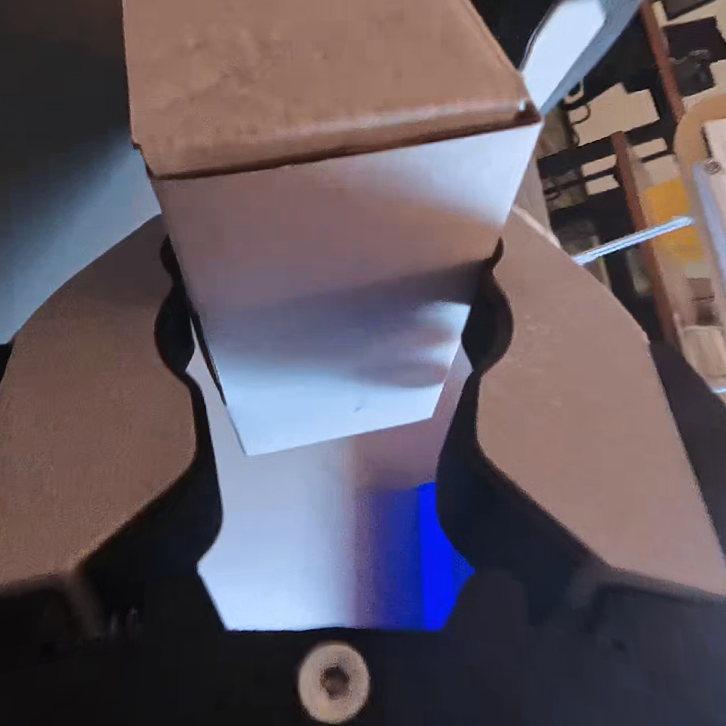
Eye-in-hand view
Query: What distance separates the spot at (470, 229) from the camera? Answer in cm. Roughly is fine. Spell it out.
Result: Nine centimetres
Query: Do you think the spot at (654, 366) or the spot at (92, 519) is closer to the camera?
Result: The spot at (92, 519)
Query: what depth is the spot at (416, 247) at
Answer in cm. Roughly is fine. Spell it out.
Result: Ten centimetres
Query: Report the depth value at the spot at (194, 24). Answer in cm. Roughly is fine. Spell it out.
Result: Eight centimetres
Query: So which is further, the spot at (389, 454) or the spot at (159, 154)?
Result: The spot at (389, 454)
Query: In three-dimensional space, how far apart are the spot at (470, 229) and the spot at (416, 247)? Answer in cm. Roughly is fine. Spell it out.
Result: One centimetre
